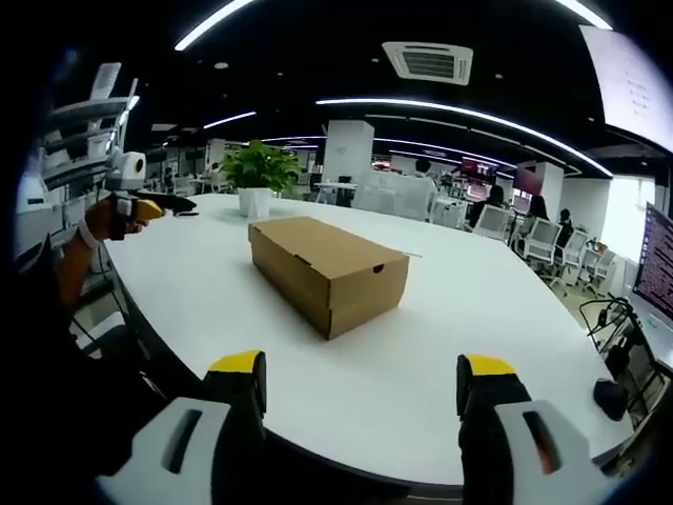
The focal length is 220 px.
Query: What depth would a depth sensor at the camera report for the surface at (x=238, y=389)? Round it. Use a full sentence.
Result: Relative to the camera, the surface at (x=238, y=389) sits at a depth of 7 cm.
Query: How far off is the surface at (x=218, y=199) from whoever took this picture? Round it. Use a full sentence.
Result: The surface at (x=218, y=199) lies at roughly 122 cm from the camera.
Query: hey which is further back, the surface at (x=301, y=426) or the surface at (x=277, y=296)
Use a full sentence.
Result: Checking the surface at (x=301, y=426) against the surface at (x=277, y=296), the farther from the camera turns out to be the surface at (x=277, y=296).
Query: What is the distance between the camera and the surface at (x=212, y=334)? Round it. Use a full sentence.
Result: The depth of the surface at (x=212, y=334) is 25 cm.
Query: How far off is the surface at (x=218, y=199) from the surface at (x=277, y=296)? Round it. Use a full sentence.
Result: The vector from the surface at (x=277, y=296) to the surface at (x=218, y=199) has a length of 121 cm.
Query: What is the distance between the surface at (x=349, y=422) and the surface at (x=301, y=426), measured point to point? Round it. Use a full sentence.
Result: The distance separating the surface at (x=349, y=422) and the surface at (x=301, y=426) is roughly 5 cm.
